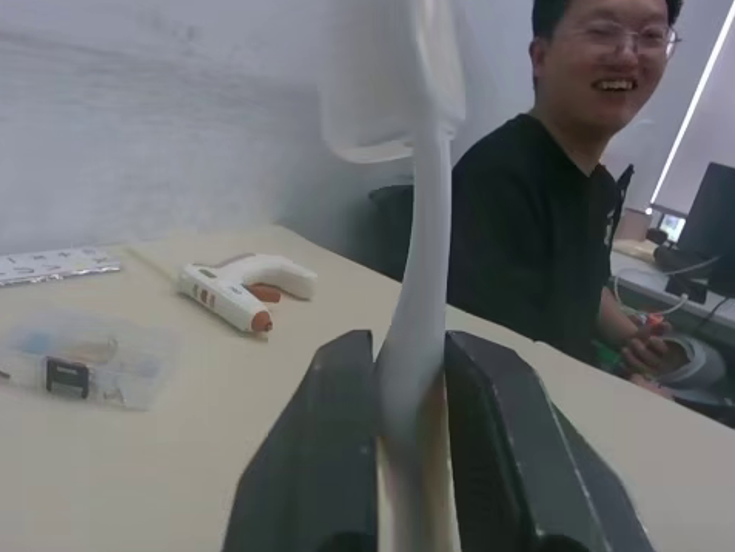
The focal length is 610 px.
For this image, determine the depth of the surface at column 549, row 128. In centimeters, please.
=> It's 95.0 centimeters away.
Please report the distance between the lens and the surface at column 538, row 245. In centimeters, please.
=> The surface at column 538, row 245 sits about 93.0 centimeters away.
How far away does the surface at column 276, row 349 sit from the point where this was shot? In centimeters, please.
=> Roughly 52.2 centimeters from the viewpoint.
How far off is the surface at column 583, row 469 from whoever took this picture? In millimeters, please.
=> Around 63 millimeters.
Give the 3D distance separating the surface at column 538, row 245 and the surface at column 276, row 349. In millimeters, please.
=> Looks like 541 millimeters.
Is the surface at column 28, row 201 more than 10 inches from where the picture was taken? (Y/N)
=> Y
